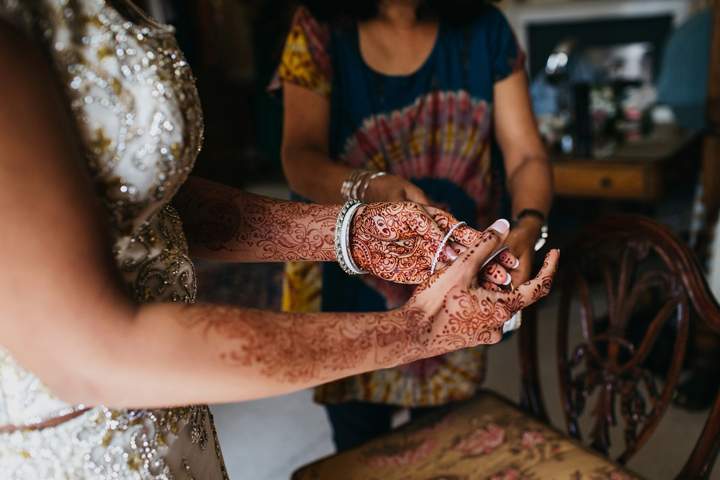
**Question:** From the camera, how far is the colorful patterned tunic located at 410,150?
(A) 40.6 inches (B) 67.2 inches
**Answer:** A

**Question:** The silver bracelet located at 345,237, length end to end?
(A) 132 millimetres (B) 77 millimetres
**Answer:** B

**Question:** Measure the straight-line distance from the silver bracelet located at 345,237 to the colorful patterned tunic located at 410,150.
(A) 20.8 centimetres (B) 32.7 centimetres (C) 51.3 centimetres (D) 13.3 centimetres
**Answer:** B

